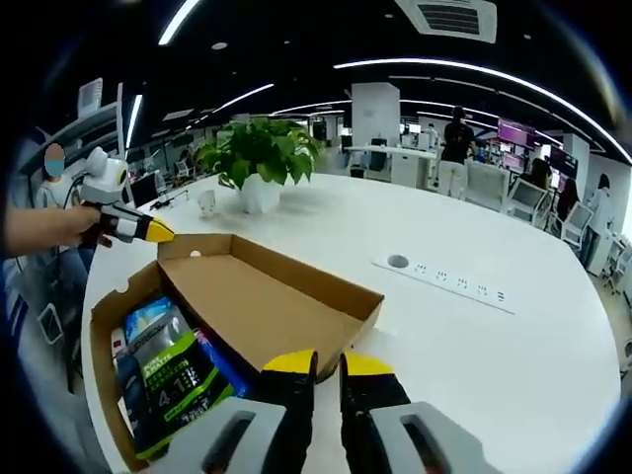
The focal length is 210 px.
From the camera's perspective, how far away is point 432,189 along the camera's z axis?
2717 millimetres

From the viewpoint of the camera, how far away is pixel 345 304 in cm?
25.9

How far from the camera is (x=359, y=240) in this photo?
450 mm

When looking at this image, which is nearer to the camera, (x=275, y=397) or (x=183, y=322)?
(x=275, y=397)

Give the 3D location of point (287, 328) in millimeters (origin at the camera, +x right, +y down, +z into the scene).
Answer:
(-39, 77, 203)

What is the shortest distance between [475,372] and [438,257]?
0.837ft

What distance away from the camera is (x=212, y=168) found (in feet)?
1.612

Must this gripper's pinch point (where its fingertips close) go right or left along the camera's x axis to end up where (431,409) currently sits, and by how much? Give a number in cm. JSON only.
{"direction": "right", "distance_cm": 2.2}

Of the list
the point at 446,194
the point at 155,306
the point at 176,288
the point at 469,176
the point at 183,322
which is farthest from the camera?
the point at 446,194

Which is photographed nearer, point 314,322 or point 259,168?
point 314,322

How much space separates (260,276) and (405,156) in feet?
9.656

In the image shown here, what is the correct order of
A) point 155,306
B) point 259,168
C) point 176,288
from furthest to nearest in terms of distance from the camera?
point 259,168 → point 155,306 → point 176,288

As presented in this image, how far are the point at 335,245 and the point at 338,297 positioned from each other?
0.187 meters

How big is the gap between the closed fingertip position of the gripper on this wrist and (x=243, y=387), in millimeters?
93

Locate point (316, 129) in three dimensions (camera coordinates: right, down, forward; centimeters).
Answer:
(-25.9, -354.1, 520.5)

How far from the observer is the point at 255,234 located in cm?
49.2

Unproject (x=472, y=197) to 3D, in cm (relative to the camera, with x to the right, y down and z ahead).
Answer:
(140.5, -54.4, 158.5)

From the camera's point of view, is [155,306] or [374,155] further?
[374,155]

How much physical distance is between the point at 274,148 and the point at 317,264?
0.346 m

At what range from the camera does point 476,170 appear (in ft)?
4.718

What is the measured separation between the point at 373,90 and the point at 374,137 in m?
1.385

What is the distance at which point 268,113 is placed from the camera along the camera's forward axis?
5107 millimetres

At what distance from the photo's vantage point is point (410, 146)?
175.04 inches

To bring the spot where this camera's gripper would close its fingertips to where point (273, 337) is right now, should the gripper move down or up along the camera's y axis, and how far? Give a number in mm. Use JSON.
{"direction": "down", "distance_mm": 21}

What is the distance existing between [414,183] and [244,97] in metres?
4.927

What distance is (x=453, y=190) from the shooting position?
2.167 m

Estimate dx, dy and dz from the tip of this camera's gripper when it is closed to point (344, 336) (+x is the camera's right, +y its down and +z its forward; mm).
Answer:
(9, 34, 86)
